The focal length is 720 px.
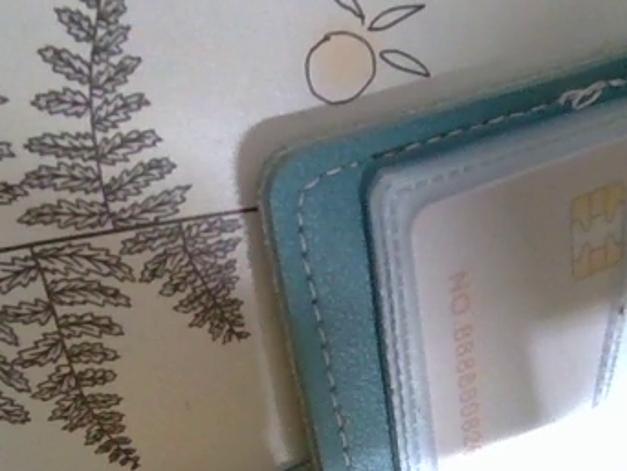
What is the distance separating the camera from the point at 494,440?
95mm

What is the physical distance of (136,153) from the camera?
7.2cm

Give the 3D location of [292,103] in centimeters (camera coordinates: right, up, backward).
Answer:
(-0.2, 1.4, -7.8)

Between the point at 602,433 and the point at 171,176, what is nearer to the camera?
the point at 171,176

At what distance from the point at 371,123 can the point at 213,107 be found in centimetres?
1.9

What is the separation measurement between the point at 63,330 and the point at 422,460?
48mm

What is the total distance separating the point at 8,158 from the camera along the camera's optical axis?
0.217ft

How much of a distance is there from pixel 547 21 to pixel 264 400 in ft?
0.19

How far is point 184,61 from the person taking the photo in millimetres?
71

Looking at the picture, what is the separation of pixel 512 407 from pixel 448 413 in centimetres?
1.0

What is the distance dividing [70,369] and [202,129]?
0.096 feet

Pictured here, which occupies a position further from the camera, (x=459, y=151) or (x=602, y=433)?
(x=602, y=433)

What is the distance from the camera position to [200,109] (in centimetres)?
7.3

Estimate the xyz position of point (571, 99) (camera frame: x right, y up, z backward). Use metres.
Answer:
(0.031, 0.017, -0.090)

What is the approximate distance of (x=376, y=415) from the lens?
88mm

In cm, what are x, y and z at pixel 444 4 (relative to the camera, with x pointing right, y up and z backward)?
(1.5, 2.6, -8.3)

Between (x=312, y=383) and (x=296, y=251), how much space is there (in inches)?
0.65

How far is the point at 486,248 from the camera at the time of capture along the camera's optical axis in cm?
8.7

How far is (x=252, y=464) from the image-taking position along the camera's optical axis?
0.291 ft

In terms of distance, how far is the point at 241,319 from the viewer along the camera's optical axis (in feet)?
0.27

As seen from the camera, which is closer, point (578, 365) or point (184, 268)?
point (184, 268)
